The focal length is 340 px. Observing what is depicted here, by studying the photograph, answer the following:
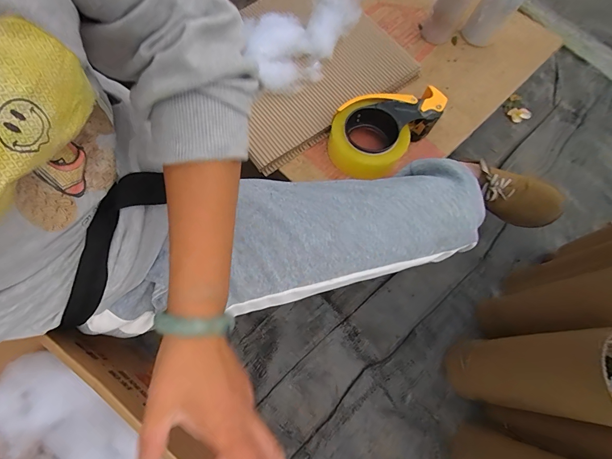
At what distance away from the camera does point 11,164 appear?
0.485 ft

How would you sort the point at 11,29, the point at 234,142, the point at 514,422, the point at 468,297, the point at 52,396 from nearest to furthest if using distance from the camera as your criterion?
the point at 11,29 → the point at 234,142 → the point at 52,396 → the point at 514,422 → the point at 468,297

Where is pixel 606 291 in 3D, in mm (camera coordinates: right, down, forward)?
(389, 81, 498)

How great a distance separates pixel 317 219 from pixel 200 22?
24.2cm

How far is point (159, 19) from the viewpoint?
19.0 cm

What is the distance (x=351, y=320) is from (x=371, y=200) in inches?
13.60

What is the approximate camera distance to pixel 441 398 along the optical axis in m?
0.638

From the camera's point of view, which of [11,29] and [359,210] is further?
[359,210]

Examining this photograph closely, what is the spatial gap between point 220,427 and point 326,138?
17.08 inches

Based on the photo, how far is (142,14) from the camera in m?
0.189

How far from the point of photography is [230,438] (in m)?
0.213

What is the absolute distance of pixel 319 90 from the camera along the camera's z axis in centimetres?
54.6

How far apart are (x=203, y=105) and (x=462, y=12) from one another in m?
0.587

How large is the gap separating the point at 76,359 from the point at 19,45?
1.007 ft

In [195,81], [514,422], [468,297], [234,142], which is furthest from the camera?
[468,297]

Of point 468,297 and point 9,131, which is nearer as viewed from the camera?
point 9,131

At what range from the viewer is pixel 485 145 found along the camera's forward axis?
0.934 m

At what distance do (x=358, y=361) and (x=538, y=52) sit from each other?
2.076 feet

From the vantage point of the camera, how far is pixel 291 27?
559 millimetres

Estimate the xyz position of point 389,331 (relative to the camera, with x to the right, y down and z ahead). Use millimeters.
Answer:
(159, 197, 692)

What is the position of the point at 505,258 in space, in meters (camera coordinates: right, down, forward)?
(0.425, 0.062, 0.796)

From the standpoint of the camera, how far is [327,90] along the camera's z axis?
548mm

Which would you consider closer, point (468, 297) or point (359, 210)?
point (359, 210)
